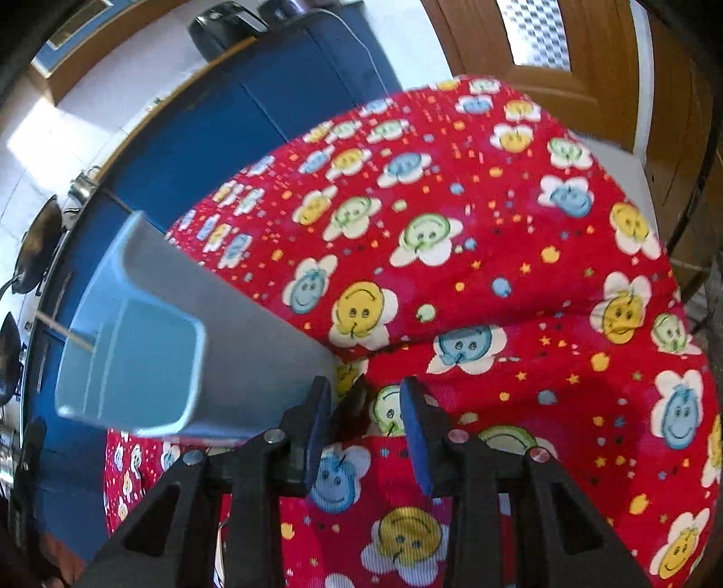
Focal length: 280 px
Pixel (156, 312) is less than 2.1 inches from camera, true? True or false?
Answer: false
i need the depth for pixel (567, 367)
[inches]
Answer: ~3.7 inches
Tell me the distance between the camera and pixel (255, 140). [inches]
Answer: ~26.1 inches
